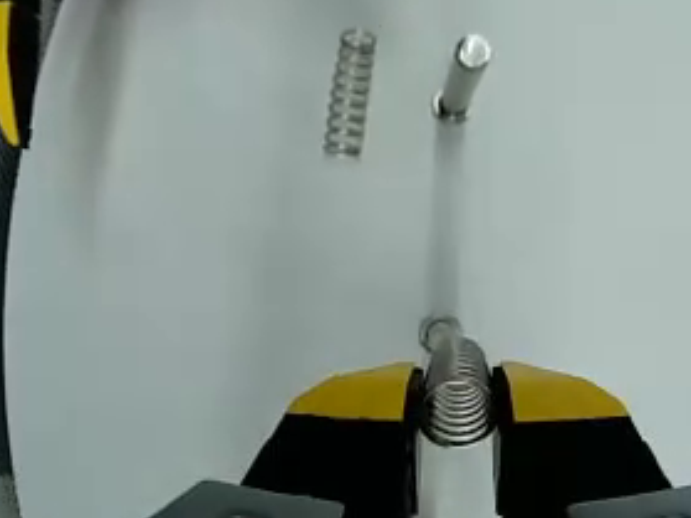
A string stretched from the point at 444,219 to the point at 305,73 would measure 8.6 cm.
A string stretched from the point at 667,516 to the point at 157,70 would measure 24.2 cm.
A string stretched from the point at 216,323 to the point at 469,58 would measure 14.1 cm.
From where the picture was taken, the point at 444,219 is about 20.7 cm away.
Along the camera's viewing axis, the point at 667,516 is 5.3 cm out.
